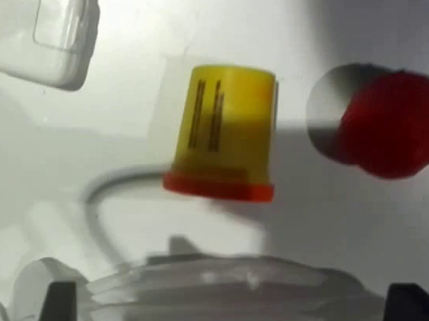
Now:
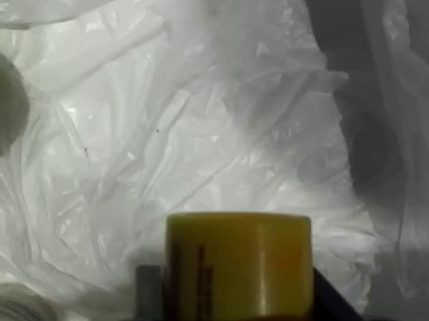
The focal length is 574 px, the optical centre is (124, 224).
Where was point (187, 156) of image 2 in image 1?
out of view
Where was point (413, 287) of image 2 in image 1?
out of view
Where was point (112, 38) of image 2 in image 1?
out of view
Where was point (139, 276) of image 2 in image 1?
on the gripper
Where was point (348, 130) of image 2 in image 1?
out of view
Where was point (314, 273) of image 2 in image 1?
on the gripper
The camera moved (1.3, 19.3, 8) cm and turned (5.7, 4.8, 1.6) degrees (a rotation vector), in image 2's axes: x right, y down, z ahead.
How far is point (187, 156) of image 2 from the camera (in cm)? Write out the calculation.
Same point in image 1: out of view, so can't triangulate
Depth by eye ≈ 24.0 cm
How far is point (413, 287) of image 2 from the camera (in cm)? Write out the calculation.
Same point in image 1: out of view, so can't triangulate
Depth by eye ≈ 22.9 cm
